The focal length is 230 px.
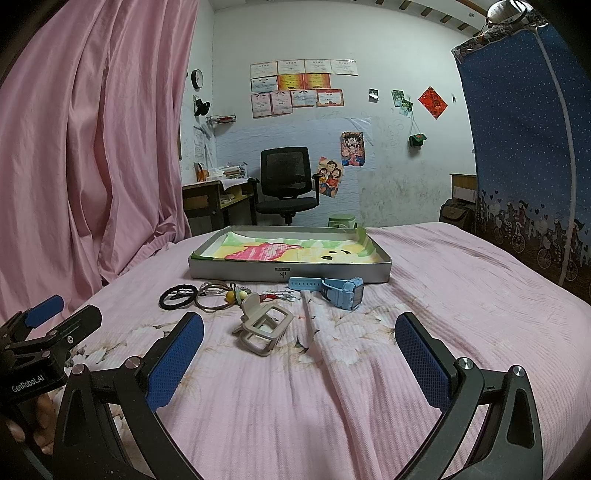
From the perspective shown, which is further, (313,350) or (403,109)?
(403,109)

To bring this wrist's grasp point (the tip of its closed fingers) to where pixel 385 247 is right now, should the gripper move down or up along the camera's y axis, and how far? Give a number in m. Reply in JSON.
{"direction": "up", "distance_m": 0.040}

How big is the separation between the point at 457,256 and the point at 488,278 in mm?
118

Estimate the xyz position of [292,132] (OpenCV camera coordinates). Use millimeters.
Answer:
(-44, -1158, 2043)

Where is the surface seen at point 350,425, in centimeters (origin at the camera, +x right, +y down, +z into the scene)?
(3.5, 11.6, 11.3)

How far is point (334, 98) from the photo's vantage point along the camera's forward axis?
1933 millimetres

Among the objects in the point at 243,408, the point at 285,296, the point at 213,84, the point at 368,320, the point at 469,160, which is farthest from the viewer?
the point at 469,160

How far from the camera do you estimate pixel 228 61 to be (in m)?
1.767

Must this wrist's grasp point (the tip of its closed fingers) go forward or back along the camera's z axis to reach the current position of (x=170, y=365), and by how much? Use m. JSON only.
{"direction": "back", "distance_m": 0.058}

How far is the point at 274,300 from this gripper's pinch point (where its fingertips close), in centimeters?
18.3

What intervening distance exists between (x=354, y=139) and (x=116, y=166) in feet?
6.807

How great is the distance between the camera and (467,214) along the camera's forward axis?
1.150 meters

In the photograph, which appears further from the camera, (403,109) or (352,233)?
(403,109)

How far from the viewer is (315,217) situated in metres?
2.299

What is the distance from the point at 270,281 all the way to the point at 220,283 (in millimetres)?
81

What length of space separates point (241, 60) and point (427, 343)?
277.2cm

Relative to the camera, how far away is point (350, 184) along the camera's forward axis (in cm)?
220.2

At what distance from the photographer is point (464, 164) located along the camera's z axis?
2085 millimetres

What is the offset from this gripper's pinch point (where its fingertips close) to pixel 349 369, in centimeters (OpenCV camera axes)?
(4.2, 6.1, 3.3)

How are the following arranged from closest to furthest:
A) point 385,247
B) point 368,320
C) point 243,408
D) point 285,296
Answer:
1. point 243,408
2. point 368,320
3. point 285,296
4. point 385,247

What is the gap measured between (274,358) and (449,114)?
3061 mm

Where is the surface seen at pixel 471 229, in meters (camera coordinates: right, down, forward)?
(1.142, -0.127, 1.163)

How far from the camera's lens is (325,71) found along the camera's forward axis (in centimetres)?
183.6

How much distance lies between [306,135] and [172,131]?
142.2 centimetres

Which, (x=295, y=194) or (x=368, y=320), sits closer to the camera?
(x=368, y=320)

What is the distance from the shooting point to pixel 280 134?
2.048 metres

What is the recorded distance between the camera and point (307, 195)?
210.4 centimetres
